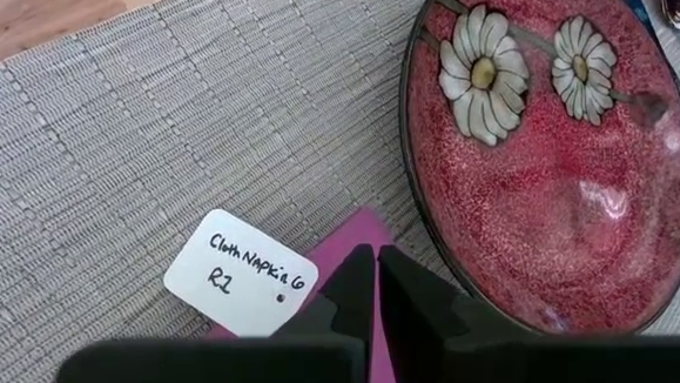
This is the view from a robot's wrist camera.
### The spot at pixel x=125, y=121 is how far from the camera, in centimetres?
14.6 centimetres

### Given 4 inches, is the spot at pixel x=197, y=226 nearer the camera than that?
no

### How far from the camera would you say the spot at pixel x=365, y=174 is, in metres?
0.182 metres

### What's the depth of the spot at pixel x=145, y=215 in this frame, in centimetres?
14.4 centimetres

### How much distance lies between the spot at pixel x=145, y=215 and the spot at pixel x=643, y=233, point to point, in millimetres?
276 millimetres

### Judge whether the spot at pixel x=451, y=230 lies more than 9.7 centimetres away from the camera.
yes

